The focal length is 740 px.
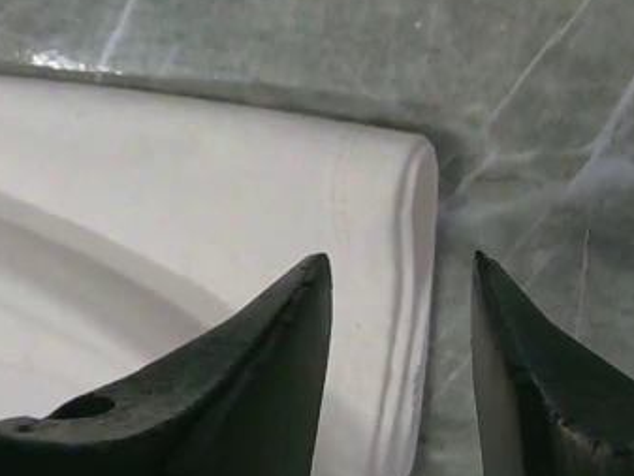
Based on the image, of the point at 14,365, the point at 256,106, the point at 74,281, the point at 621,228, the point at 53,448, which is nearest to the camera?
the point at 53,448

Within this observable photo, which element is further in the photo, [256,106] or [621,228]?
[256,106]

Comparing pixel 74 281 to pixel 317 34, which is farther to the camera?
pixel 74 281

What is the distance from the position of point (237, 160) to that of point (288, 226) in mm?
21

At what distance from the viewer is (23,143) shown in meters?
0.219

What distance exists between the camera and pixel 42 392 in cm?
25.5

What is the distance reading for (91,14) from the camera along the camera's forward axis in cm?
19.7

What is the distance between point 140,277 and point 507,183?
0.110 m

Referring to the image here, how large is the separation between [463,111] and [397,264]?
0.042 meters

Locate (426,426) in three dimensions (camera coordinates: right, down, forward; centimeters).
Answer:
(3.1, 5.3, 21.2)

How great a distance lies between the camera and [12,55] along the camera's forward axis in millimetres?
211

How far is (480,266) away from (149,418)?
0.078 meters

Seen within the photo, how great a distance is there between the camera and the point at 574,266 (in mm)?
177

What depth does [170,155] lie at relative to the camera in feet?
0.659

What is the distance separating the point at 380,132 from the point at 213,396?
102 mm

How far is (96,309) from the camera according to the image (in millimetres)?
214

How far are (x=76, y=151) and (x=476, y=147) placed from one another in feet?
0.363

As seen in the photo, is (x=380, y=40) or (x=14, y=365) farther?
(x=14, y=365)

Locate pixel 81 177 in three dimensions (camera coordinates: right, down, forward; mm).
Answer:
(-64, -17, 216)

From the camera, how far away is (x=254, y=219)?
200mm

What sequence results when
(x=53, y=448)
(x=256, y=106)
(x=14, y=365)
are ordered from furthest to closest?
(x=14, y=365)
(x=256, y=106)
(x=53, y=448)

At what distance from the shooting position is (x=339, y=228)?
18.9cm

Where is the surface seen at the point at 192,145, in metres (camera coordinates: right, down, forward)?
(-0.031, -0.024, 0.197)
